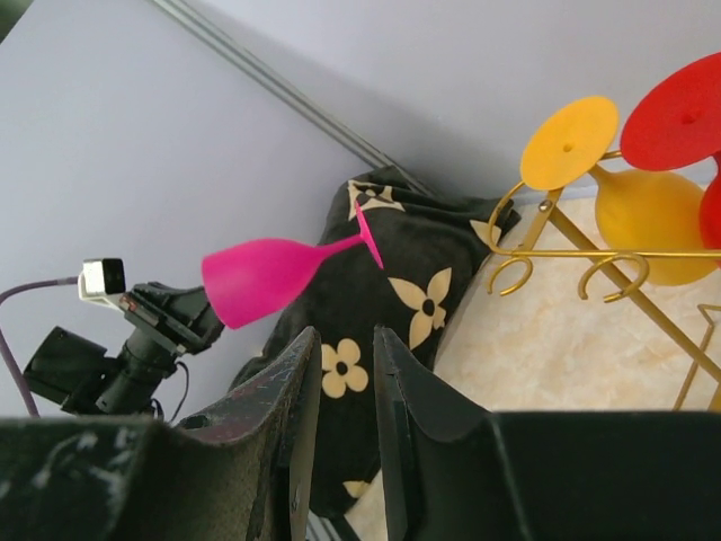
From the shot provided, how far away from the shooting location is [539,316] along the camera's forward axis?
705 millimetres

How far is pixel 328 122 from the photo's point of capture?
97.2 centimetres

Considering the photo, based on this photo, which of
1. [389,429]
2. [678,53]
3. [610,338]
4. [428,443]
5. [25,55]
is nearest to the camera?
[428,443]

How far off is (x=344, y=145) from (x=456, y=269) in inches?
15.51

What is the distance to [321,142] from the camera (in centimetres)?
98.7

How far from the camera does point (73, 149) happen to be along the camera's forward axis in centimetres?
80.0

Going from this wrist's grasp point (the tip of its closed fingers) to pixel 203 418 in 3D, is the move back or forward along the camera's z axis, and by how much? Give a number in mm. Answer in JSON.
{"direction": "back", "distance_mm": 74}

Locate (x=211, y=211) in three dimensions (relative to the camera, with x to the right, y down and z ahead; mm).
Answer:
(-306, -129, 904)

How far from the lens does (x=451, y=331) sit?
0.87m

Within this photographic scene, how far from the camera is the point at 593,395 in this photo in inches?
22.15

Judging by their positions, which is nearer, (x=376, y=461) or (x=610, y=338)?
(x=610, y=338)

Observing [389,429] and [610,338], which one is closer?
[389,429]

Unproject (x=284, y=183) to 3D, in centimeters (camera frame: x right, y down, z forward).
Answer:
(-16.5, -19.8, 96.1)

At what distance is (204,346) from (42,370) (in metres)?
0.16

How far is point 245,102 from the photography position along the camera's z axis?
36.05 inches

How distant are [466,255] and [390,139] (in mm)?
305

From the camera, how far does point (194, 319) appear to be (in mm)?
471

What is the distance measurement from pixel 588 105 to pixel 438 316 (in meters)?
0.57

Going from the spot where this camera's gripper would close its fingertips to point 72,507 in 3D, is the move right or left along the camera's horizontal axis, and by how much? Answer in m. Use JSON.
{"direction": "left", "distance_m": 0.016}

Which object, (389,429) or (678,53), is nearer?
(389,429)

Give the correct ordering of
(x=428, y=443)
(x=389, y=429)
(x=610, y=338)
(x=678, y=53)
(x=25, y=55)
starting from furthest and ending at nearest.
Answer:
(x=25, y=55) > (x=610, y=338) > (x=678, y=53) > (x=389, y=429) > (x=428, y=443)

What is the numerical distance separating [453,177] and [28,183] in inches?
32.19

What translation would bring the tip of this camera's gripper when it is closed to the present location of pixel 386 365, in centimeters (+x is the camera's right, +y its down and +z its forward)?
(1.0, 0.2, -4.0)

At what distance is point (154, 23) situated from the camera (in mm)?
840

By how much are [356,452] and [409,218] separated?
448mm

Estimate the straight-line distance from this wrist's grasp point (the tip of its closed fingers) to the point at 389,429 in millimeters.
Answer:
52

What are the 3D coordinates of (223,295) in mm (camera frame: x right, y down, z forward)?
(-127, 20, 410)
